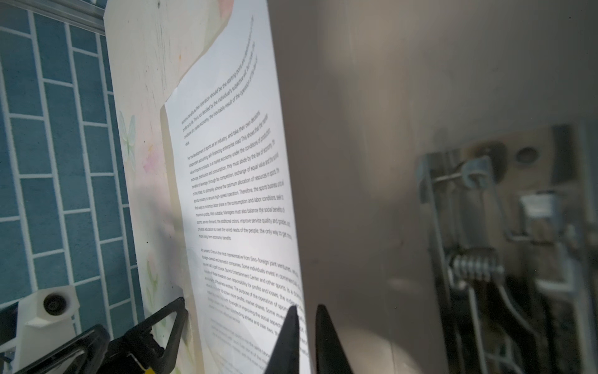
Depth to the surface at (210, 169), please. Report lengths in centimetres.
17.7 cm from the camera.
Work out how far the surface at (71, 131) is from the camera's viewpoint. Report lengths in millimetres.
Depth: 391 mm.
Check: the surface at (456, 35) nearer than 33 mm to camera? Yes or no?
No.
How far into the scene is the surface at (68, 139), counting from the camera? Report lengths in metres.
Maybe 0.388 m.
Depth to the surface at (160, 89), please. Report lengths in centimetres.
23.7 cm from the camera.
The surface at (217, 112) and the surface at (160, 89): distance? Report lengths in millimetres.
The distance is about 135 mm.
